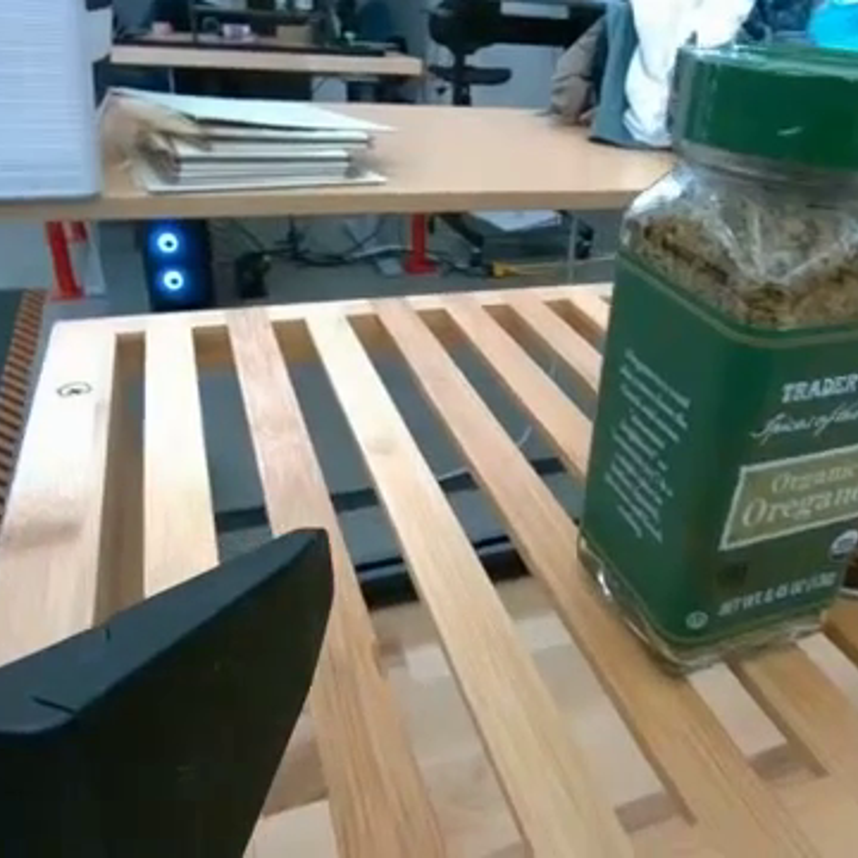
TCP correction for the green cap: 3.2cm to the right, then 6.1cm up
TCP correction for the green-capped jar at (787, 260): 2.8cm to the right, then 4.1cm up
forward distance from the gripper tips along the approach axis to the green-capped jar: 1.7cm
